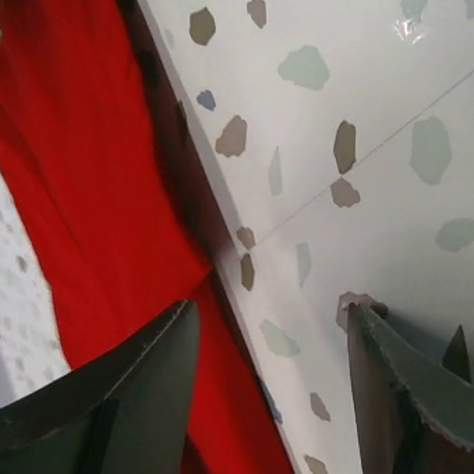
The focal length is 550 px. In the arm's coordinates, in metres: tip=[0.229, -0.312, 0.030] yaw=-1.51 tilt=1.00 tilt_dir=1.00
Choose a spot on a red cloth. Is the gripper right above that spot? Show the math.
Red cloth: at (57, 96)
Spot straight below the gripper: (328, 293)
Error right in the picture: about -0.149 m
Error up in the picture: about 0.046 m
Picture right, in the arm's axes = (cos(yaw), sin(yaw)) = (cos(-1.51), sin(-1.51)) = (0.061, -0.998)
Picture up, in the arm's axes = (-sin(yaw), cos(yaw)) = (0.998, 0.061)
Move = error right * picture right + error up * picture up = -0.149 * (0.061, -0.998) + 0.046 * (0.998, 0.061) = (0.037, 0.152) m
Goal = tip + move = (0.229, -0.312) + (0.037, 0.152) = (0.266, -0.160) m
Distance to move = sqrt(0.037^2 + 0.152^2) = 0.156 m
Lined up (within 0.02 m)? 0.156 >= 0.02, so no
